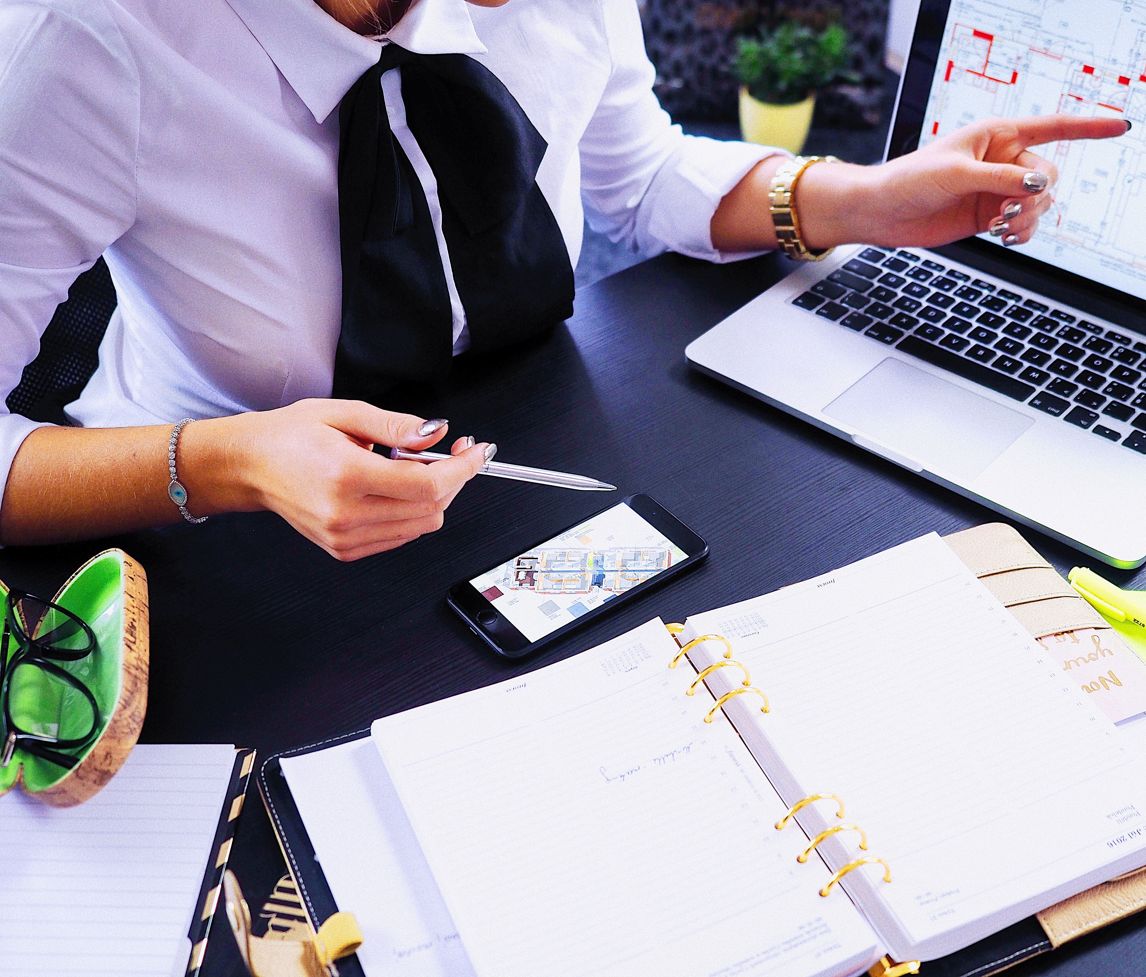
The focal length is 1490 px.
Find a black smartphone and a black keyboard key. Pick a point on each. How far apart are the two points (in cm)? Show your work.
Black smartphone: pixel (577, 576), depth ~ 80.8 cm
Black keyboard key: pixel (965, 367), depth ~ 91.2 cm
Gap across the image ~ 26.7 cm
Depth gap = 91.2 - 80.8 = 10.4 cm
Total distance = sqrt(gap across the image**2 + depth gap**2) = sqrt(26.7**2 + 10.4**2) = 28.7 cm
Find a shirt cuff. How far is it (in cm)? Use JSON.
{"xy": [696, 196], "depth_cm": 102.5}
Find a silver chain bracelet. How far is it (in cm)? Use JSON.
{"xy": [174, 477], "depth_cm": 81.5}
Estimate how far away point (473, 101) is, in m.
0.87
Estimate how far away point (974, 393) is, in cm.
89.7
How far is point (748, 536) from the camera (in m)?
0.83
